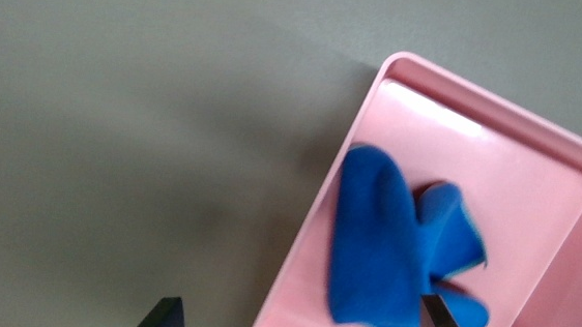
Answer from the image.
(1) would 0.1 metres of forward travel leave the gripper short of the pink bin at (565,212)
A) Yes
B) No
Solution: A
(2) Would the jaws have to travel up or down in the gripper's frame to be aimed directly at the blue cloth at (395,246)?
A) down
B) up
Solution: A
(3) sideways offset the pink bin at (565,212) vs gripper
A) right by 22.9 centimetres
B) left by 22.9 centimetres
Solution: A
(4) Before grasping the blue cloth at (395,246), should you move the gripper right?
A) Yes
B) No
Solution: A
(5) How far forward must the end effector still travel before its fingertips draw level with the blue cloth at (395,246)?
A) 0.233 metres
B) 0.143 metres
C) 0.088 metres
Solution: B
